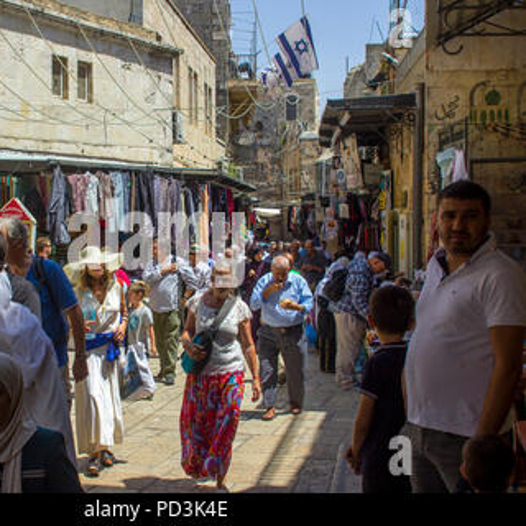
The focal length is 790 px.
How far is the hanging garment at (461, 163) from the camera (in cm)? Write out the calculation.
Edge pixels: (457, 149), (461, 180)
Actual span ~ 27.8 cm
Apparent span = sqrt((461 - 457)**2 + (180 - 149)**2) = 31 px
Distance = focal length * actual span / apparent span = 790 * 27.8 / 31 = 708.5 cm
